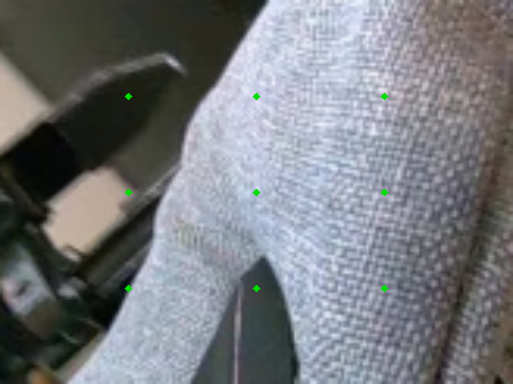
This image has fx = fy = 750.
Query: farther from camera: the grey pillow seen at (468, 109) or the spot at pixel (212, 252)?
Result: The spot at pixel (212, 252).
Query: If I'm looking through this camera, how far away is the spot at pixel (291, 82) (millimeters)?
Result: ~83 mm.
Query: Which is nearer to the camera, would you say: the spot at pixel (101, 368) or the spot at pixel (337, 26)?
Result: The spot at pixel (337, 26).
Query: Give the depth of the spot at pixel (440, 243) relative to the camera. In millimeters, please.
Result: ~65 mm.
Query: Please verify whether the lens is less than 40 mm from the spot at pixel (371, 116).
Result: No.
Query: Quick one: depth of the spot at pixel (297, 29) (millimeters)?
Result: ~88 mm.
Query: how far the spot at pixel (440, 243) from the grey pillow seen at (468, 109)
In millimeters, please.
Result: ~12 mm.
